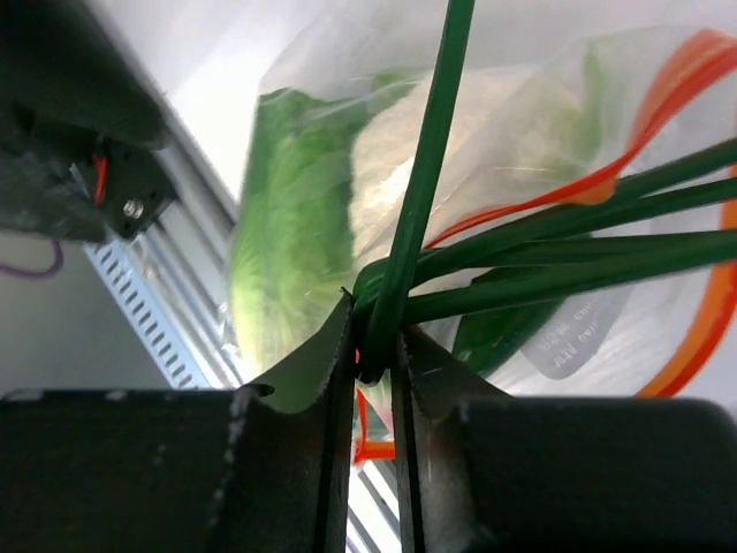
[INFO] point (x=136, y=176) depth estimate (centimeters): 37.3
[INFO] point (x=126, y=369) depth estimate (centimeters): 41.5
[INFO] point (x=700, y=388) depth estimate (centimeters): 25.4
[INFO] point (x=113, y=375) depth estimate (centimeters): 42.2
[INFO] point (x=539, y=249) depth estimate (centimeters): 13.1
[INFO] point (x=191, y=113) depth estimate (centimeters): 35.6
